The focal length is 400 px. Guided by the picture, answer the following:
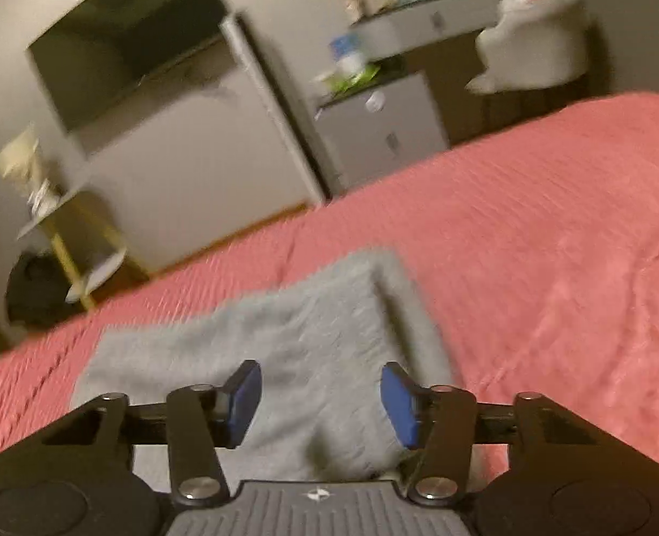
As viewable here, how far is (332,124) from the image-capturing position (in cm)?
144.6

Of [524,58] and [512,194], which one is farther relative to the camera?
[524,58]

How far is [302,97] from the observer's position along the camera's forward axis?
5.584ft

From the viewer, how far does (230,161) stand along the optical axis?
6.321ft

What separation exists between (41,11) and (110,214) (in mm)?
1261

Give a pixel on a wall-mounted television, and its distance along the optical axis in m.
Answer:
[130,39], 1.497 m

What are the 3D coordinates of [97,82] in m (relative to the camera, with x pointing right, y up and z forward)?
(-1.120, 0.912, 1.568)

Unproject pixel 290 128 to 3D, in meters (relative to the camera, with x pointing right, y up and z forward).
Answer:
(-0.158, 0.578, 1.596)

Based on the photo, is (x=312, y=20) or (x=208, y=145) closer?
(x=312, y=20)

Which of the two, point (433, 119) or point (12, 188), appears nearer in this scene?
point (433, 119)

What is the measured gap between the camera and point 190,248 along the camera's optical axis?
83.27 inches

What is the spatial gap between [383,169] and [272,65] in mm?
624

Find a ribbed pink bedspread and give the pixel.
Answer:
[583,260]

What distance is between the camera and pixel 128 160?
1867mm

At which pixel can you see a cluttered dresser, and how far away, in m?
(427, 23), 1.286 m

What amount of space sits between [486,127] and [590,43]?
2.118 ft

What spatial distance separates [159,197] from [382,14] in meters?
1.423

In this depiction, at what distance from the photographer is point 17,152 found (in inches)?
60.01

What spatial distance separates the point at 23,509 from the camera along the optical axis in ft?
0.129

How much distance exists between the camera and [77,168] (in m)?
1.843
